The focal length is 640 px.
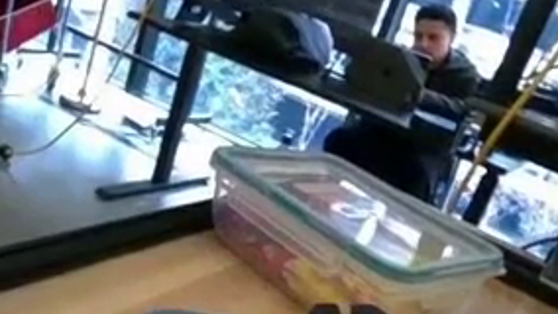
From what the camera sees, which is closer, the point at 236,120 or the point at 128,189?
the point at 128,189

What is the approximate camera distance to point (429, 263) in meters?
0.48

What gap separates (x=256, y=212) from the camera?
0.54 metres

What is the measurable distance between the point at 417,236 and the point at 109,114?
3149mm

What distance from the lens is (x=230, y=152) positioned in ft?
1.93

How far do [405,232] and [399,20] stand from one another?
3146 mm

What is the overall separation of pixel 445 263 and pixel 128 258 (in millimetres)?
247

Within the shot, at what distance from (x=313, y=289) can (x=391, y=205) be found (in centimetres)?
17.5

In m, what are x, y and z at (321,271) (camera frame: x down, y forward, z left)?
(0.091, 0.495, -0.033)

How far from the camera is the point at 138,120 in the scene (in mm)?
3509

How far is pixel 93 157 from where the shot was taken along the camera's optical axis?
9.800ft

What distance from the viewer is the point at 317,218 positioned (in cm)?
49.2

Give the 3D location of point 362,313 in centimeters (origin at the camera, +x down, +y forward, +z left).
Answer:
(2.5, 10.1, -1.3)

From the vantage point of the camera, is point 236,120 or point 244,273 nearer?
point 244,273

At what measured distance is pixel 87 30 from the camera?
3.69 m

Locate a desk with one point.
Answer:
(313, 83)

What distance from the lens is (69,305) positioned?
1.293 feet

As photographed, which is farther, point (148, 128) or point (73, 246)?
point (148, 128)
